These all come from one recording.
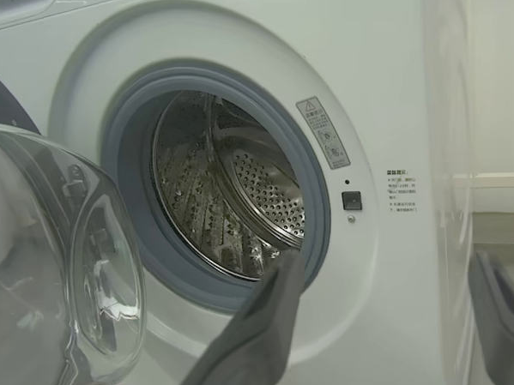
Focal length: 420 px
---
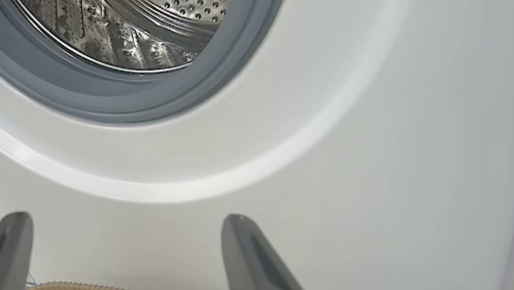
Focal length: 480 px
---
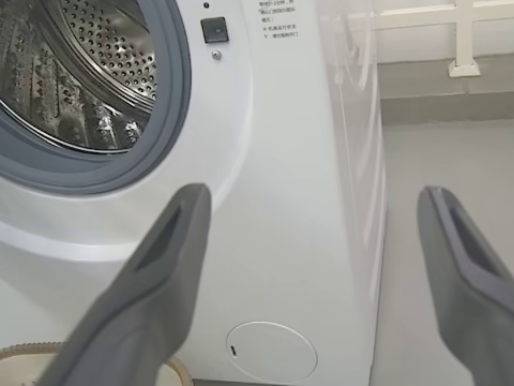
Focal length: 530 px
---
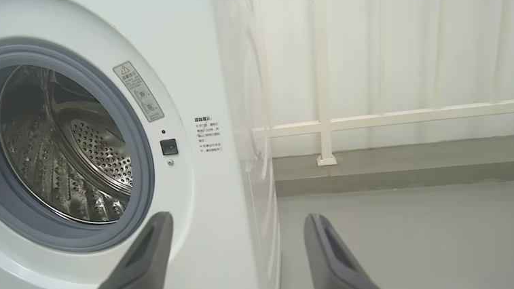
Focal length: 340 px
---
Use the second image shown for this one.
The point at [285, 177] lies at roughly 0.381 metres from the camera.
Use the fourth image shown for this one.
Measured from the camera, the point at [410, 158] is 1.244 metres away.
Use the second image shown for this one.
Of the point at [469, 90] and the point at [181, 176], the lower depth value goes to the point at [469, 90].
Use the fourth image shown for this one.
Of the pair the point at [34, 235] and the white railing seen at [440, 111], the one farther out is the white railing seen at [440, 111].
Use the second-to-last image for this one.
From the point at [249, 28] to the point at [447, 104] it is 0.860 metres.
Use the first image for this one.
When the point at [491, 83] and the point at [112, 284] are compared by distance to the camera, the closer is the point at [112, 284].
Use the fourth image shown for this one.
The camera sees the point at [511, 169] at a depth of 1.143 metres.
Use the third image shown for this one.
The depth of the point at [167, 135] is 0.512 metres.
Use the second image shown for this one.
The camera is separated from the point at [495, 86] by 0.302 metres.
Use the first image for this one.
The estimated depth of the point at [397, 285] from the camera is 0.439 metres.
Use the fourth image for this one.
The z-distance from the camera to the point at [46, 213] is 0.547 metres.
